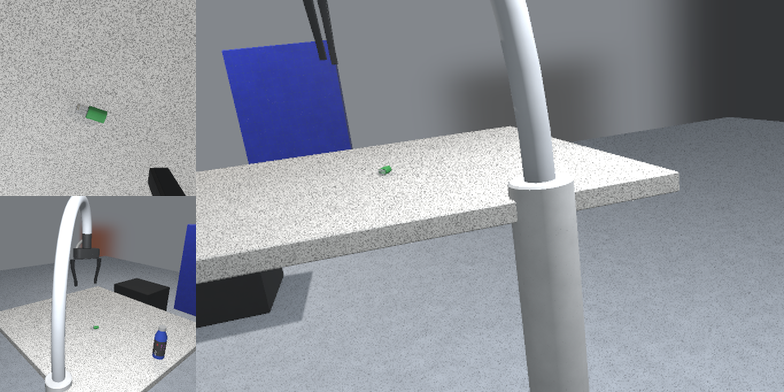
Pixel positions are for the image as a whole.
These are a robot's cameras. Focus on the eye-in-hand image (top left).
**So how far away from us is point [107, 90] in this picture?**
366 millimeters.

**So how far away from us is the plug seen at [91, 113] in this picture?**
364 millimeters.

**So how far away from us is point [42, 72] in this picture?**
356 millimeters.

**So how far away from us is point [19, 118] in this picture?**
379 millimeters.

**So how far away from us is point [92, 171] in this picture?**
415 millimeters.

